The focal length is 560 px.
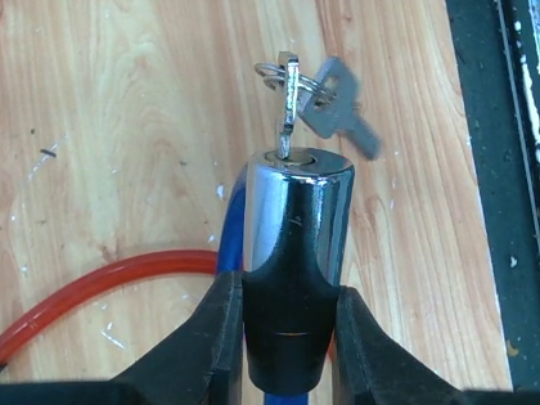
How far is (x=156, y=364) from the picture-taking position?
0.084 metres

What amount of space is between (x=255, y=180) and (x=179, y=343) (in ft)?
0.139

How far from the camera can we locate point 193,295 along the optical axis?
304 millimetres

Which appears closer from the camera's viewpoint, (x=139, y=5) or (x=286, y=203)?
(x=286, y=203)

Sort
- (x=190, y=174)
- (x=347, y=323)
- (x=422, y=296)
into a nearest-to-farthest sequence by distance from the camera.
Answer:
(x=347, y=323) → (x=422, y=296) → (x=190, y=174)

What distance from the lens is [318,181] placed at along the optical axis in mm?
116

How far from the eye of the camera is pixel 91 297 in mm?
310

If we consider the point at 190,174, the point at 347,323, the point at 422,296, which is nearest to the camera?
the point at 347,323

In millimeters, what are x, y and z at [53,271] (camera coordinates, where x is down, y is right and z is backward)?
(39, -120, -314)

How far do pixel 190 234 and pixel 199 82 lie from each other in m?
0.084

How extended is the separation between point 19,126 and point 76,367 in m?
0.139

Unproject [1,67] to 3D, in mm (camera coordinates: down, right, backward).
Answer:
(-77, -153, -327)

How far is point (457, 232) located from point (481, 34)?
0.109 m

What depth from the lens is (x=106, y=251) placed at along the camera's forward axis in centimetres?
31.2

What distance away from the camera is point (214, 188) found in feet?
1.004

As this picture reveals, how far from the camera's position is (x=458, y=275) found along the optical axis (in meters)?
0.287

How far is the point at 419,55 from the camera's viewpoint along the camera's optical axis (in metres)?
0.298

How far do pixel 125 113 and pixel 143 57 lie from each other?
3.3cm

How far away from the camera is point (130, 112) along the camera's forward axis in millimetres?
316

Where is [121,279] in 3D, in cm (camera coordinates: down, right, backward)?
(4.2, -8.0, -30.2)

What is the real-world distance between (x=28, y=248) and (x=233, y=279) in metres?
0.226

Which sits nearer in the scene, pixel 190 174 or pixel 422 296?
pixel 422 296

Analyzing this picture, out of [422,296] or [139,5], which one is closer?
[422,296]
